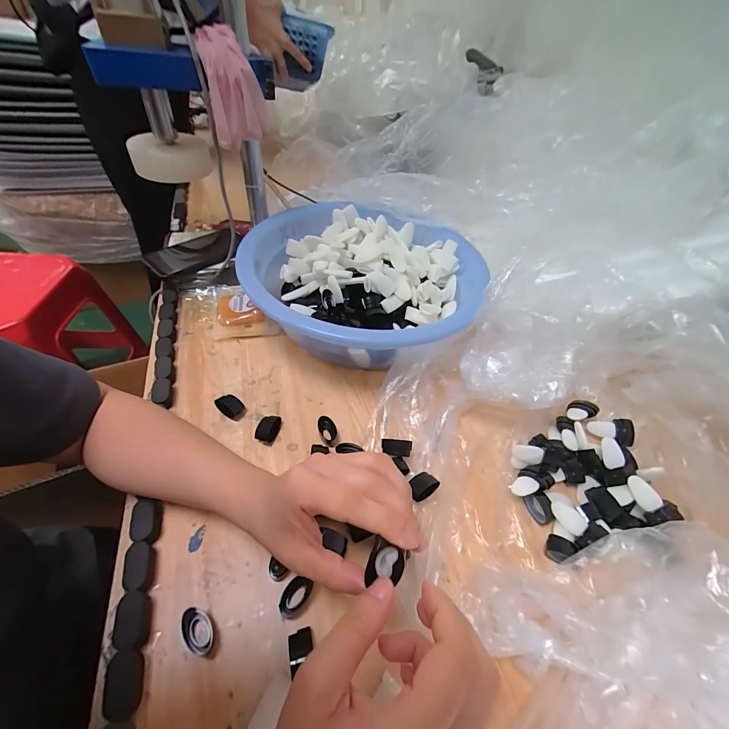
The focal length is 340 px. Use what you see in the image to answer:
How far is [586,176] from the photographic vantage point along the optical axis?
50.8 centimetres

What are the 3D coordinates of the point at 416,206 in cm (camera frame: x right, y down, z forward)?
(8.7, -26.2, 55.6)

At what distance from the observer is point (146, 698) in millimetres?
242

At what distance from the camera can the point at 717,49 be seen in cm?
59.8

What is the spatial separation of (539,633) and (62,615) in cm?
40.9

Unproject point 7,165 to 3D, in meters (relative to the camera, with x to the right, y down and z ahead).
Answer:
(-1.170, -0.654, 1.101)

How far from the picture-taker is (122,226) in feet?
4.107

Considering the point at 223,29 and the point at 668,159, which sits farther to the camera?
the point at 668,159

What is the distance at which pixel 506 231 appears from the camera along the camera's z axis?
1.744 ft

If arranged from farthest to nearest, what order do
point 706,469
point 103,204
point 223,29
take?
point 103,204, point 223,29, point 706,469

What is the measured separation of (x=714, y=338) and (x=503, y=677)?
1.193 ft

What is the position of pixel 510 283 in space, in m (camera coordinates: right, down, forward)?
(0.215, -0.120, 0.495)

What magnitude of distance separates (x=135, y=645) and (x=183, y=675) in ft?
0.139

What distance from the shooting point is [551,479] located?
0.367 m

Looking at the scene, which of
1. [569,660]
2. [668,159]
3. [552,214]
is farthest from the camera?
[668,159]

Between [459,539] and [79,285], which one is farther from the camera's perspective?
[79,285]

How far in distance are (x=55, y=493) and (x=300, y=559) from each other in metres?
0.441

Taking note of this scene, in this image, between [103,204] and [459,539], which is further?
[103,204]

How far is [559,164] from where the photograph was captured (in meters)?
0.530

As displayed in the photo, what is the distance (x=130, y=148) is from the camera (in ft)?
1.425

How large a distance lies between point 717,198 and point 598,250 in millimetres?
241

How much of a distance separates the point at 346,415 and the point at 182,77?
16.99 inches

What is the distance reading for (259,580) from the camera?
11.68 inches
